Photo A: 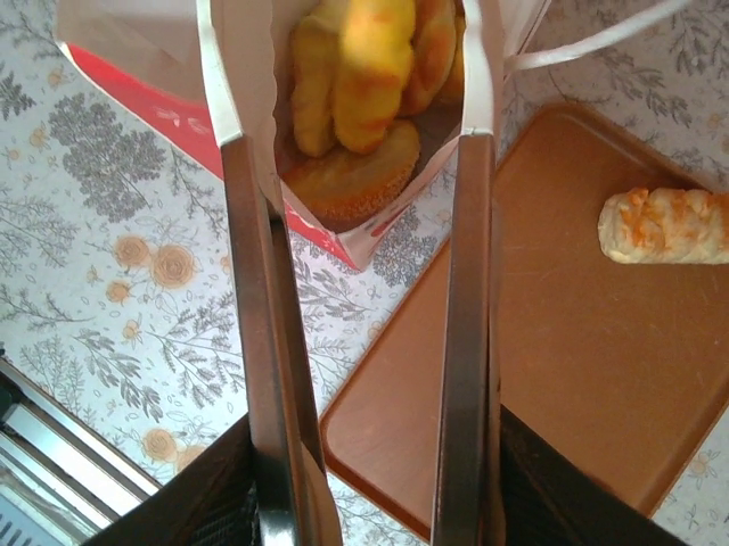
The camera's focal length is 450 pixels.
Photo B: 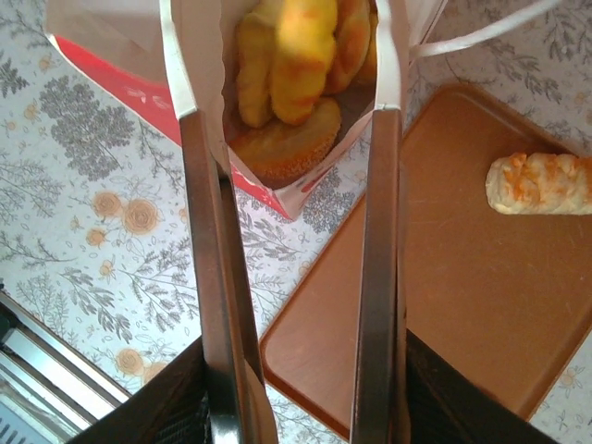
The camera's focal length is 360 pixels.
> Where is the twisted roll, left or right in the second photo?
Right.
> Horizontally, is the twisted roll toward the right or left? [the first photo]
Right.
